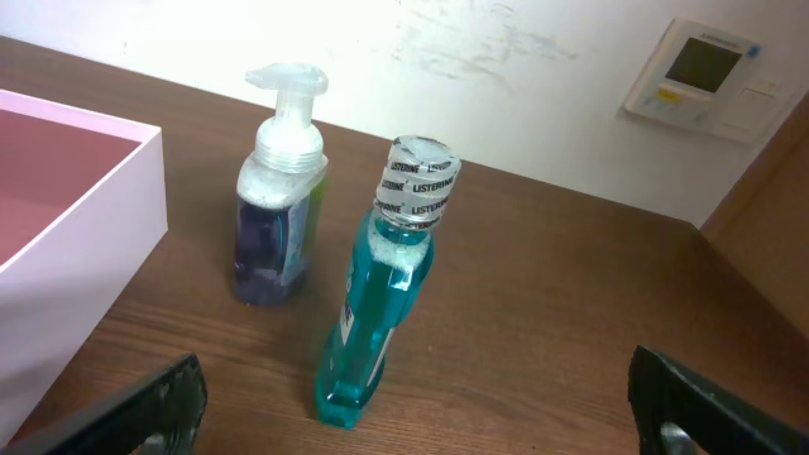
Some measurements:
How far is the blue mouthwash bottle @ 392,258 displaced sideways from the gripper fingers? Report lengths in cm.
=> 0.4 left
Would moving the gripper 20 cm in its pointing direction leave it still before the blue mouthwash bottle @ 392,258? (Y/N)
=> N
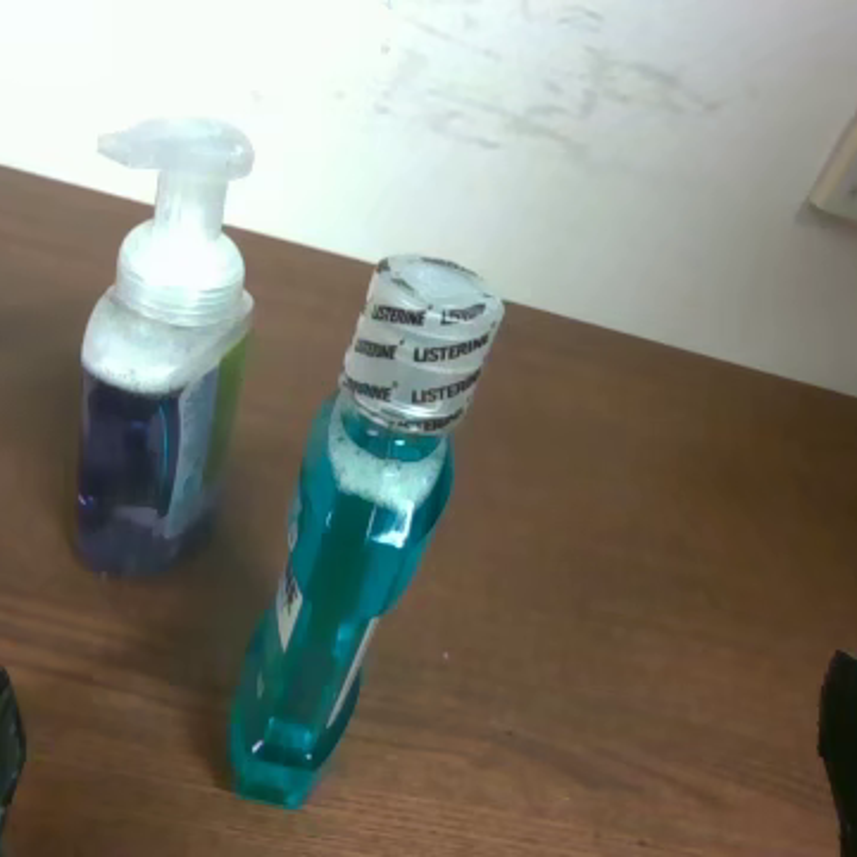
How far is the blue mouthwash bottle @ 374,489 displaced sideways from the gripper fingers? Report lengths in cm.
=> 0.4 left
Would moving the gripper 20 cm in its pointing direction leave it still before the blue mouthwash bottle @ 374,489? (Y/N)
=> N
